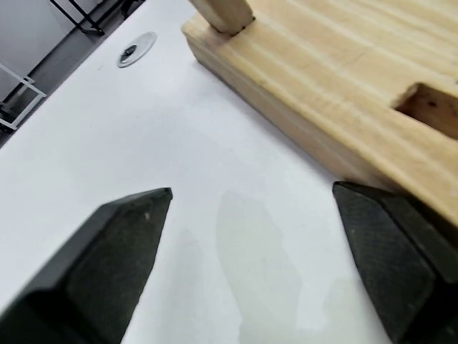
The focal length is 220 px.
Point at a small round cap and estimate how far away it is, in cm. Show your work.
Pixel: (137, 50)
Opposite edges: (119, 67), (153, 32)
Size in pixels = √((153 − 119)² + (67 − 32)²) = 49 px
Actual size ≈ 6.3 cm
Depth = focal length × actual size / size in pixels = 220 × 6.3 / 49 = 28.3 cm
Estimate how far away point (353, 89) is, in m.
0.090
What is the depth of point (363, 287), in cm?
8.4
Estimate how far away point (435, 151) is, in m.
0.070
